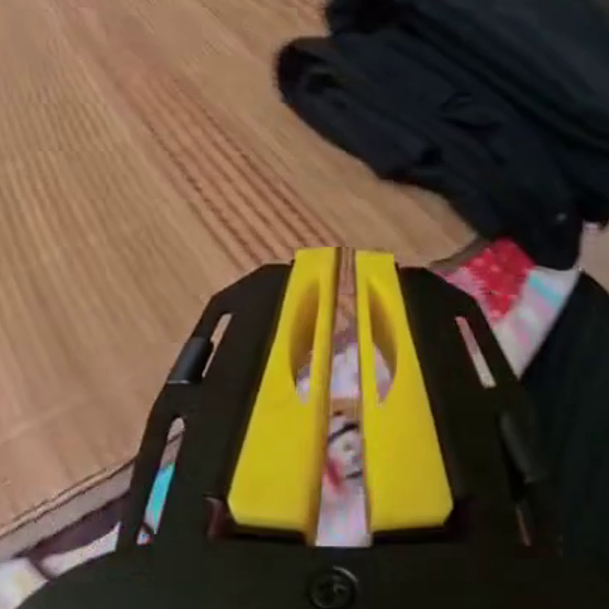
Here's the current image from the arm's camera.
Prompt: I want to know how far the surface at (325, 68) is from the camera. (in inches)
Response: The surface at (325, 68) sits about 14.1 in away.

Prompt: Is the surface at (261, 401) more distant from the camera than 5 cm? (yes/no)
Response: Yes

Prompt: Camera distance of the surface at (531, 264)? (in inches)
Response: Its depth is about 15.1 in.

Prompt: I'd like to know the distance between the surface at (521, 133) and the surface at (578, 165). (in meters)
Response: My estimate is 0.063 m.

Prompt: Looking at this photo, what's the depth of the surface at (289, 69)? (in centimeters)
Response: I'd say 37.8 cm.

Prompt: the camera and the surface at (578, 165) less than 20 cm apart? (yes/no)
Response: No

